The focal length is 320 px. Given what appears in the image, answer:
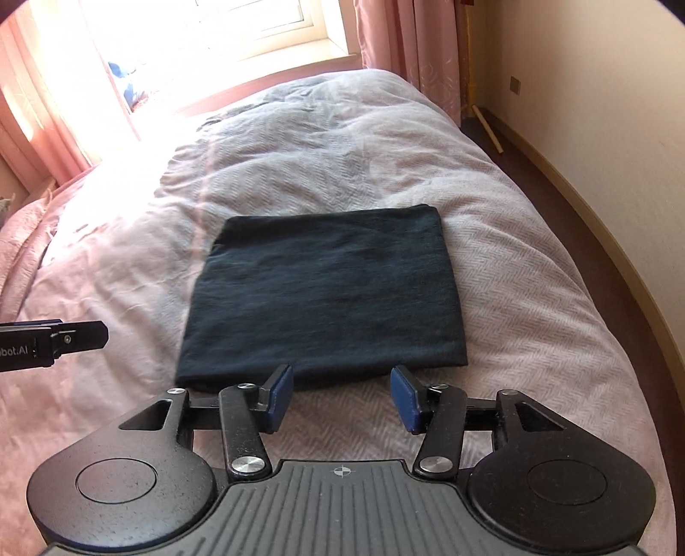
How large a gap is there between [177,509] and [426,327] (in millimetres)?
279

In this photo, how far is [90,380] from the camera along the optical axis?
0.377 metres

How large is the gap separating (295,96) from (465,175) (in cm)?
57.3

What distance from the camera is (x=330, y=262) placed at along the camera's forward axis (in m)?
0.369

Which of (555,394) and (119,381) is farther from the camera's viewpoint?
(119,381)

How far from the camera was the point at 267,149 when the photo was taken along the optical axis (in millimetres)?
609

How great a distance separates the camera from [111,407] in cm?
34.2

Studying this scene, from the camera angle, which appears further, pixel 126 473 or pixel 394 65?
pixel 394 65

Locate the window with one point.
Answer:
(240, 25)

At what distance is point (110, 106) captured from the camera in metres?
1.053

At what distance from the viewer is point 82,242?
61.8 cm

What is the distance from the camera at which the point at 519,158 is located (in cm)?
130.1

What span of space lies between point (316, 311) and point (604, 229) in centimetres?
124.2

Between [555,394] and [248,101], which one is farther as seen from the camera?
[248,101]

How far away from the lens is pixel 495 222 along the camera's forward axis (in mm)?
361

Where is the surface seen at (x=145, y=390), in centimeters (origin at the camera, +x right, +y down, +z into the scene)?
(-25.4, 12.8, 35.0)

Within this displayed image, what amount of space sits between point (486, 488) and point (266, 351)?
292mm

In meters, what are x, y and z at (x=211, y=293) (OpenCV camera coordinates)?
(-0.163, 0.000, 0.387)
